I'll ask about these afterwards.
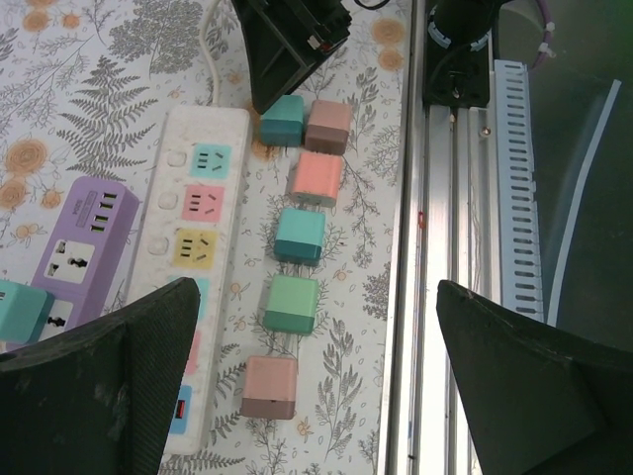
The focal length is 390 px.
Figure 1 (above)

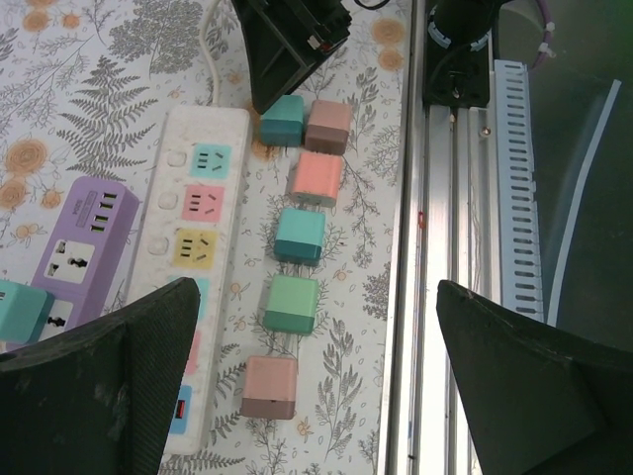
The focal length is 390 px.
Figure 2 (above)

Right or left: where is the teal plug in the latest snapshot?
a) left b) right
a) left
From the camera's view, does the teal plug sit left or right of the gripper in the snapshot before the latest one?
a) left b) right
a) left
